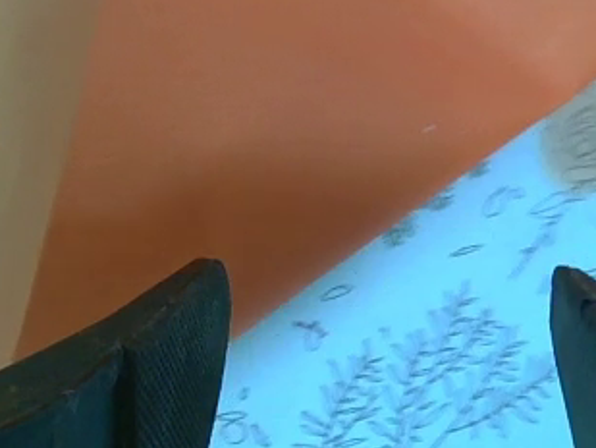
The range from the camera to the surface at x=311, y=136 is 18.7 centimetres.
The distance of the surface at x=37, y=267 from the surface at x=176, y=58 is about 5.7 centimetres.
The surface at x=176, y=58 has a depth from the camera of 17.8 centimetres.
As far as I can tell, the surface at x=380, y=387 is 19.9 centimetres from the camera.
Straight-line distance, the surface at x=311, y=136 to the surface at x=101, y=441: 11.1 centimetres.
